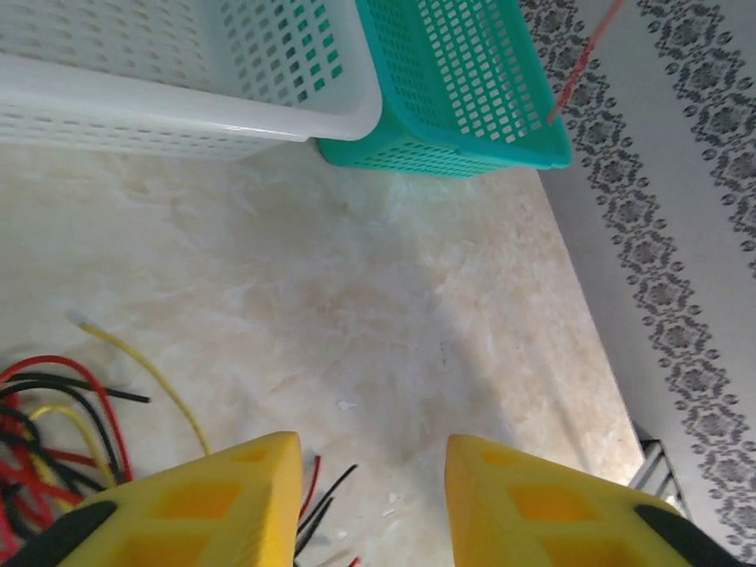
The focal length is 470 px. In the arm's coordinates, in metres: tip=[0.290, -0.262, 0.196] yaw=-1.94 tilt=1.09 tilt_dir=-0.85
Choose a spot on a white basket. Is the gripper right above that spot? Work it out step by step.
White basket: pixel (229, 79)
Going straight down, the gripper lands at: (116, 484)
Offset right in the picture ≈ 0.007 m
Offset up in the picture ≈ 0.254 m
Picture right, in the arm's axes = (cos(yaw), sin(yaw)) = (cos(-1.94), sin(-1.94)) = (-0.361, -0.933)
Picture up, in the arm's axes = (-sin(yaw), cos(yaw)) = (0.933, -0.361)
Move = offset right × picture right + offset up × picture up = 0.007 × (-0.361, -0.933) + 0.254 × (0.933, -0.361) = (0.234, -0.098) m
New position = tip + move = (0.290, -0.262) + (0.234, -0.098) = (0.524, -0.360) m
Distance to move = √(0.234² + (-0.098)²) = 0.254 m
Lined up (within 0.02 m)? 0.254 ≥ 0.02, so no
